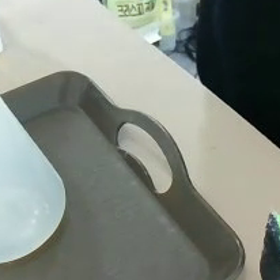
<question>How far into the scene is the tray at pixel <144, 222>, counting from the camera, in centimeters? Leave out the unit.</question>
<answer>37.3</answer>
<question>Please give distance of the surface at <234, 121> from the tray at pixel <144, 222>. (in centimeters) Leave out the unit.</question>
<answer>13.7</answer>
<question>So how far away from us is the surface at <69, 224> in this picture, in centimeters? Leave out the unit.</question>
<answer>37.9</answer>
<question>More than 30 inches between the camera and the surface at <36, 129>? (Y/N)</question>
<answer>N</answer>
